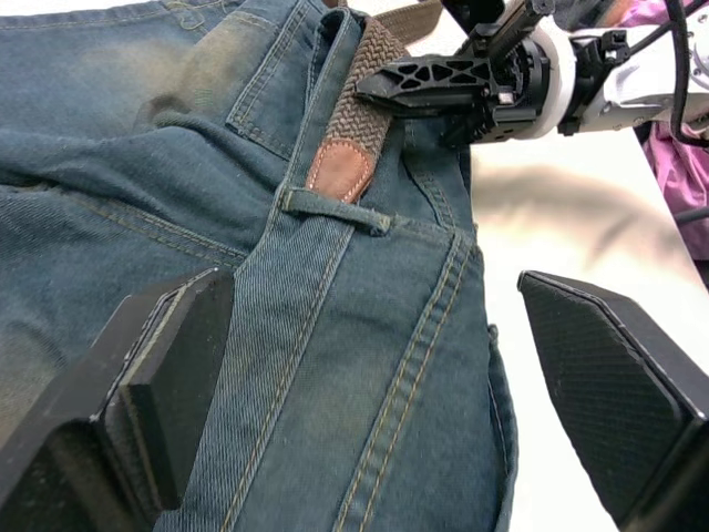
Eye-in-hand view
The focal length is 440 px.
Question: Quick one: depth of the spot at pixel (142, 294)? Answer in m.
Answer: 0.08 metres

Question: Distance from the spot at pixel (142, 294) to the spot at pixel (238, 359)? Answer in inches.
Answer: 4 inches

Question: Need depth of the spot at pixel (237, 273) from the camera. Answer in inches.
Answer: 8 inches

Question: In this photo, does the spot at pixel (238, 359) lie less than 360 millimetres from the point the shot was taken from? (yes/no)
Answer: yes

